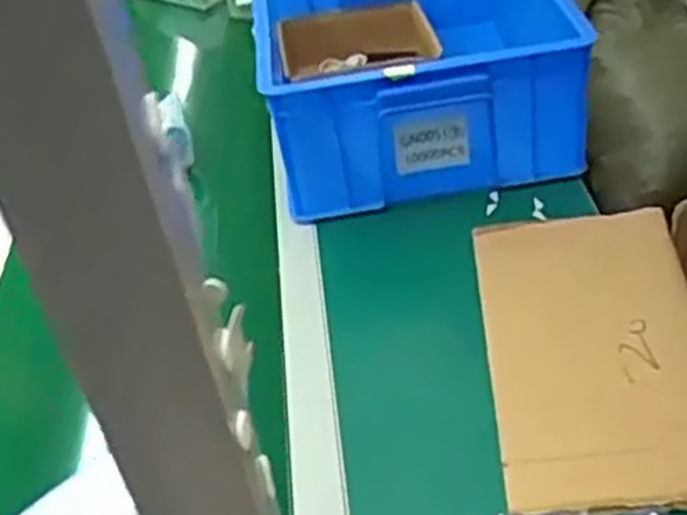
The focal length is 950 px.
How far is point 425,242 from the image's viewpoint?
1.03 meters

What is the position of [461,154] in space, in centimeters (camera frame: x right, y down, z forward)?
(12.7, -11.0, 101.7)

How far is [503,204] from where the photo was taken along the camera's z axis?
3.343 feet

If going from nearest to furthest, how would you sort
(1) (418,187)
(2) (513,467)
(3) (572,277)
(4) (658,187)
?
(2) (513,467) < (3) (572,277) < (1) (418,187) < (4) (658,187)

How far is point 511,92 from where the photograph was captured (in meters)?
0.96

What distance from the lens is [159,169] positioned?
0.26 m

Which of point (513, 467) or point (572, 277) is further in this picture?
point (572, 277)

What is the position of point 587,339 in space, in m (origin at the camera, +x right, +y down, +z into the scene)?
(0.210, 0.070, 0.799)

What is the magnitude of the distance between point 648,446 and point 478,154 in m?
0.41

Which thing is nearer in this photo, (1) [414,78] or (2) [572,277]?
(2) [572,277]

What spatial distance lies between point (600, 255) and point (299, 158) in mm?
337

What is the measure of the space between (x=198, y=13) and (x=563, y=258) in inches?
36.81

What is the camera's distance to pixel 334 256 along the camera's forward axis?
41.10 inches

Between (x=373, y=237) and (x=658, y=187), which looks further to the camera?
(x=658, y=187)

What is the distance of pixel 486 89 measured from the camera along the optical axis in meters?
0.96

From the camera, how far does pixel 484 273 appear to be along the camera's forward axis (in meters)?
0.85

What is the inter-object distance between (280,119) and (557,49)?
28.8 cm

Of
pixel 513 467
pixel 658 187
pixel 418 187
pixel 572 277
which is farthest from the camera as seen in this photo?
pixel 658 187

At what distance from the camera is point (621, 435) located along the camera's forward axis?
2.368 feet

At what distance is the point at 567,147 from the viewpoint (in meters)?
1.02

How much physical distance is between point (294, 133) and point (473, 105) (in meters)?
0.19

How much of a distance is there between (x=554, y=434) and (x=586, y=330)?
4.88 inches

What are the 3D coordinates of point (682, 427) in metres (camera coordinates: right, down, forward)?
(0.269, 0.134, 0.729)
